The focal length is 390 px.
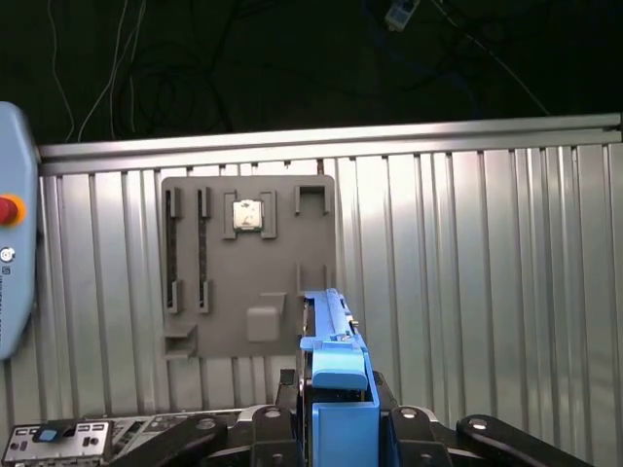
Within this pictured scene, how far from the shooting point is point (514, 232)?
1.567 ft

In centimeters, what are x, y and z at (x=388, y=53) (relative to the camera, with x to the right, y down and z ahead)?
(26.3, -62.6, 129.7)

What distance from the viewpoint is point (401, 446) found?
94mm

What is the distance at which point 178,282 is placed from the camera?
447 mm

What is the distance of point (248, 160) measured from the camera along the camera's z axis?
1.542 ft

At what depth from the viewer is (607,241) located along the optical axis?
481 millimetres

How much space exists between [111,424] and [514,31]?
61.84 inches

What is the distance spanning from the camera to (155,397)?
47.1cm

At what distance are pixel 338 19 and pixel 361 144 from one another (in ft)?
3.359

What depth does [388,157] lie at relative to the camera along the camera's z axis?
474 millimetres

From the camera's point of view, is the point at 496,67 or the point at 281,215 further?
the point at 496,67

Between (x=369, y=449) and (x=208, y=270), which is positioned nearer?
(x=369, y=449)

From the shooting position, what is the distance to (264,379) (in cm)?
47.3

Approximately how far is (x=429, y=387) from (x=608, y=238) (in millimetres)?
295

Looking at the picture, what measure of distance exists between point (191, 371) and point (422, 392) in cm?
28.8

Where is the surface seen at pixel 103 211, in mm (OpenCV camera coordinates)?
(-254, -33, 467)

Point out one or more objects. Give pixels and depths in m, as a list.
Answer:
- square chip (246,214): 0.451 m
- ribbed metal table (466,254): 0.477 m
- disk (329,326): 0.172 m
- grey parts fixture (248,283): 0.466 m

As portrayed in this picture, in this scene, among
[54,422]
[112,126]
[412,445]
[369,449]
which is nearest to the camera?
[412,445]
